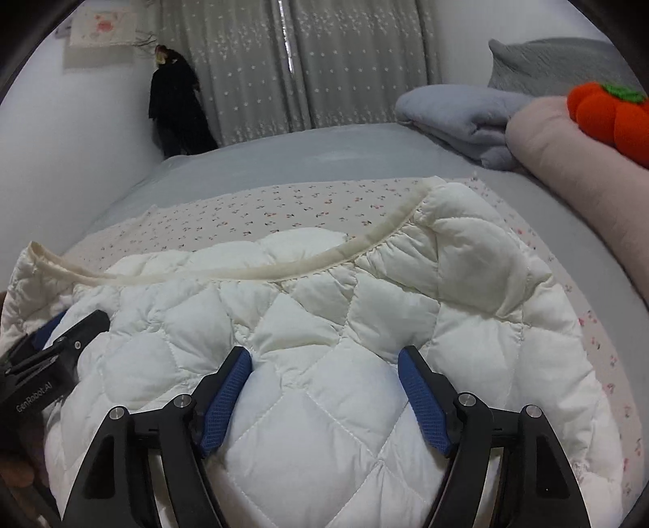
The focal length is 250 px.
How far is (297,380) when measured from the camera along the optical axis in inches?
4.29

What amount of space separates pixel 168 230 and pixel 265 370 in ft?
1.380

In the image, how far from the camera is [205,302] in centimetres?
14.1

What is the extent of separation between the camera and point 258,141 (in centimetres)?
109.8

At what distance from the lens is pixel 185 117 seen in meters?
1.568

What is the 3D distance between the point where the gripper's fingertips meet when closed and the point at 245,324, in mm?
51

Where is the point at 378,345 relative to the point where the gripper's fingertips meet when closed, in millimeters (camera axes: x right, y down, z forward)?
(26, -6, -4)

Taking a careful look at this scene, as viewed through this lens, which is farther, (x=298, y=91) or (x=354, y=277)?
(x=298, y=91)

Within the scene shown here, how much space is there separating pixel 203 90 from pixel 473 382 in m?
2.665

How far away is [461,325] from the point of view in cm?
11.7

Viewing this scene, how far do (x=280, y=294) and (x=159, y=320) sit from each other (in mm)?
83

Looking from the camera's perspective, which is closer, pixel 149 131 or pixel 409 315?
pixel 409 315

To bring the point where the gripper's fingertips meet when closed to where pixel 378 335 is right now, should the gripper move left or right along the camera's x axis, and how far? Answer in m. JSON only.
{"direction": "right", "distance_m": 0.026}

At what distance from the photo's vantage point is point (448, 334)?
0.385 feet

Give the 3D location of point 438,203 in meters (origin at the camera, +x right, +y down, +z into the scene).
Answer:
(0.055, -0.041, 0.110)

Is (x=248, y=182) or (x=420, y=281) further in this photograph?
(x=248, y=182)

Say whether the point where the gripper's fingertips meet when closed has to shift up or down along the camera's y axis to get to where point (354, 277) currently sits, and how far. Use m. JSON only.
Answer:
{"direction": "up", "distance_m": 0.042}

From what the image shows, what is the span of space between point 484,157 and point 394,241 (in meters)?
0.602

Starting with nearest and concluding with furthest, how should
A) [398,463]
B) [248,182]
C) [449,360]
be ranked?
[398,463]
[449,360]
[248,182]

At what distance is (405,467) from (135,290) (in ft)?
0.668

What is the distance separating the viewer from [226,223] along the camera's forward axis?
36.2cm

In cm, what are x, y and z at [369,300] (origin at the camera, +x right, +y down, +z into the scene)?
(2.2, 0.7, 12.9)

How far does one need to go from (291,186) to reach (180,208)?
269 mm

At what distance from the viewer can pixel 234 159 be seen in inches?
32.49

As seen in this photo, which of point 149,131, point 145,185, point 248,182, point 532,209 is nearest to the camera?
point 532,209

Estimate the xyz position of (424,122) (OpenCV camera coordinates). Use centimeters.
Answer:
(36.6, -61.6, 74.2)

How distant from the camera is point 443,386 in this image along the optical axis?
81 millimetres
